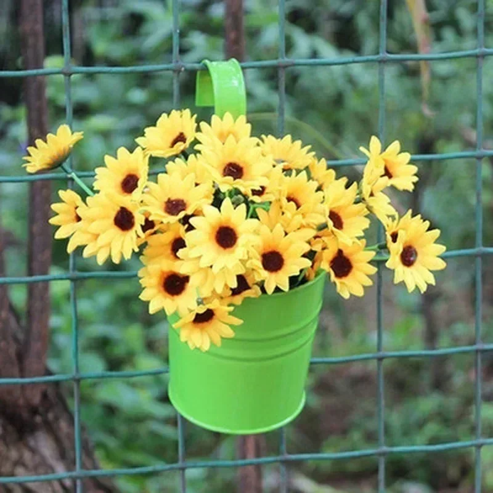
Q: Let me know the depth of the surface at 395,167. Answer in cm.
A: 110.6
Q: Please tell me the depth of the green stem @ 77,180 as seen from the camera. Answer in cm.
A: 110.6
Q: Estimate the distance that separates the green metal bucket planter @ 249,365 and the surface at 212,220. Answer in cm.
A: 11.6
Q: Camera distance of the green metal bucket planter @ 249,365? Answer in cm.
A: 109.4
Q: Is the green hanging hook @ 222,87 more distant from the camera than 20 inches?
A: Yes
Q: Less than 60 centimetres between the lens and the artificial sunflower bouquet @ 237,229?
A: No
